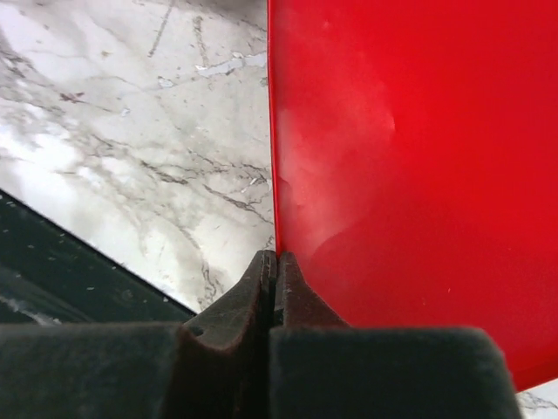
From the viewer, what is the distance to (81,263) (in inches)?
9.85

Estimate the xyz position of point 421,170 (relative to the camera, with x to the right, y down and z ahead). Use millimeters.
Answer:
(72, -20, 189)

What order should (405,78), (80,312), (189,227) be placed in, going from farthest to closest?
(80,312) → (189,227) → (405,78)

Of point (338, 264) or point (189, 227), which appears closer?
point (338, 264)

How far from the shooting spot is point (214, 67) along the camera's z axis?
21.4 centimetres

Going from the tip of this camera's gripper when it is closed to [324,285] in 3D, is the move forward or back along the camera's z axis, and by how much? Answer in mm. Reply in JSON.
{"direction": "forward", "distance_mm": 37}

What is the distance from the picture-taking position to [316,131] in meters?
0.17

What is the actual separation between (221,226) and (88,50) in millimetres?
126

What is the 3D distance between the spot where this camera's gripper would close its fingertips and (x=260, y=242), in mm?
86

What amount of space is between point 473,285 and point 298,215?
11.1cm

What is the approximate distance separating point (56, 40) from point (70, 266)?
0.453 ft

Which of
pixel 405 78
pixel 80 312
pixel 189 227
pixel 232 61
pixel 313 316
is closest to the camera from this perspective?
pixel 313 316

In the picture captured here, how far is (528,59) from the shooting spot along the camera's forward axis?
0.613 ft

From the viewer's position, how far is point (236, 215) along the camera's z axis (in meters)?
0.23

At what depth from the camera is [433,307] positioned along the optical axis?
0.20 meters

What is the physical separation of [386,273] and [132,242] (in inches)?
6.16

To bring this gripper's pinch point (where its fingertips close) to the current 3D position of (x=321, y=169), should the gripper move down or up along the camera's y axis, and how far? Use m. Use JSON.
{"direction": "up", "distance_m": 0.038}

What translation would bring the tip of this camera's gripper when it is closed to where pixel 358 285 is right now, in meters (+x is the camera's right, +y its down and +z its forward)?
(0.041, 0.019, 0.042)

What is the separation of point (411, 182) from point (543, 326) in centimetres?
12.8

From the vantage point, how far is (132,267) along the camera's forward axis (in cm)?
24.6

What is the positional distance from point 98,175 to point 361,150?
0.16 m

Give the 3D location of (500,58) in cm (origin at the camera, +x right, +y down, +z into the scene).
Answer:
(11.1, -7.6, 18.5)

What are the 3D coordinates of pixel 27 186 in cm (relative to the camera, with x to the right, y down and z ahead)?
(-15.7, -1.4, 24.1)

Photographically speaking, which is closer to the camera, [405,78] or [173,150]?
[405,78]

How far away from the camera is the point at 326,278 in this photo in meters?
0.19

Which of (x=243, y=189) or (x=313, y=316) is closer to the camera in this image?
(x=313, y=316)

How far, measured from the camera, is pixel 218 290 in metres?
0.24
